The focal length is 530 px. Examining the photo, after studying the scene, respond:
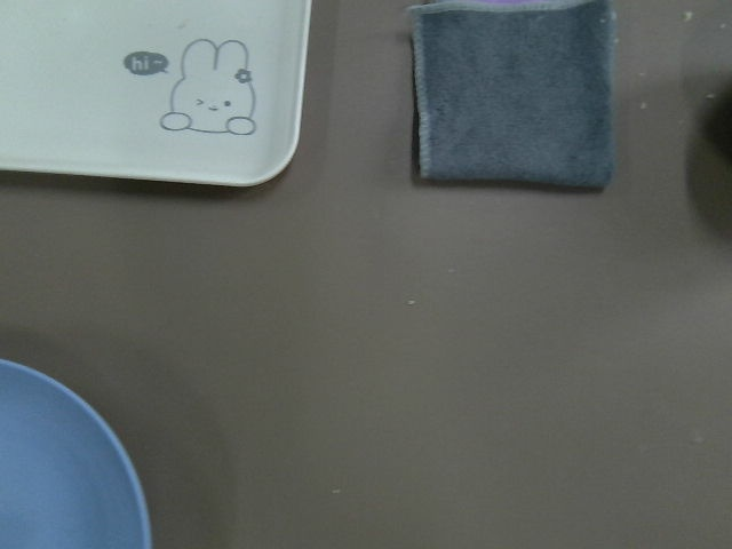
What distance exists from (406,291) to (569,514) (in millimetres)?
151

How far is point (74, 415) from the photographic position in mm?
274

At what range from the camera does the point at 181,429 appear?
0.30m

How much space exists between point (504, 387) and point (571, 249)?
0.290 feet

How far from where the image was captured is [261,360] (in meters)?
0.30

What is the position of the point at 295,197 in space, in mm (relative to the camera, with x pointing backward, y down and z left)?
(-314, -45, 42)

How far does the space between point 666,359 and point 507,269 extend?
10.2cm

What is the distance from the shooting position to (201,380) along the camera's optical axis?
0.30 metres

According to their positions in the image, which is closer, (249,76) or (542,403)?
(542,403)

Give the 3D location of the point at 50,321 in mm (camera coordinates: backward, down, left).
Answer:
(-310, 29, 185)

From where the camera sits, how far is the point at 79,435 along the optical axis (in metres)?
0.28

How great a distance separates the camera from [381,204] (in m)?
0.31

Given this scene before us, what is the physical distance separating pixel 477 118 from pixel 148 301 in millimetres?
222

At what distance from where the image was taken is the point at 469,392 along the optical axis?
0.30 metres

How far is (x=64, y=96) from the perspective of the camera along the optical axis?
0.32 m

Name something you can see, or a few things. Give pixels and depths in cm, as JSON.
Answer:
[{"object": "cream tray", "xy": [136, 79], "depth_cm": 32.3}, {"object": "plate", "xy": [70, 458], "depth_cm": 28.2}, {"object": "folded grey cloth", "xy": [514, 90], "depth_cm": 31.4}]
